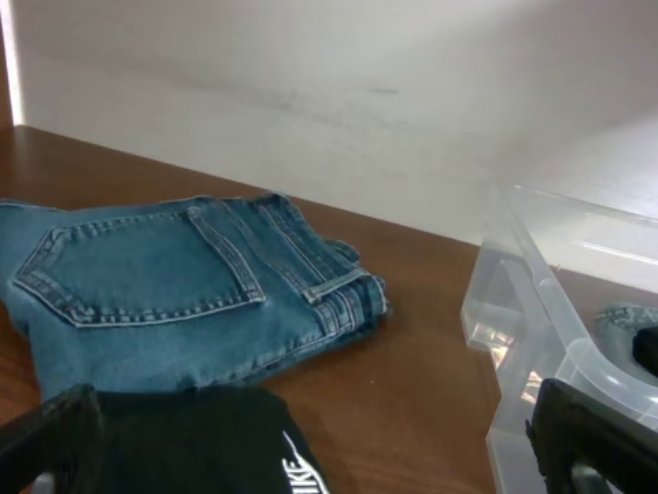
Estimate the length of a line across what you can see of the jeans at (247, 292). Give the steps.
Physical size ≈ 26.5 cm
Edges: (1, 299), (382, 289)
Size in the image = √((382 - 1)² + (299 - 289)²) = 381 px
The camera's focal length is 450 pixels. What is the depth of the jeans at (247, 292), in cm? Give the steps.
Distance from the camera = focal length · physical size / size in the image = 450 · 26.5 / 381 = 31.3 cm
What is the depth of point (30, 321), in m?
0.258
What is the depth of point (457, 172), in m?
0.588
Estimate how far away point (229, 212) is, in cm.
43.7
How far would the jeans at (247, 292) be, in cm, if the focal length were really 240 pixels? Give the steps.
Distance from the camera = focal length · physical size / size in the image = 240 · 26.5 / 381 = 16.7 cm
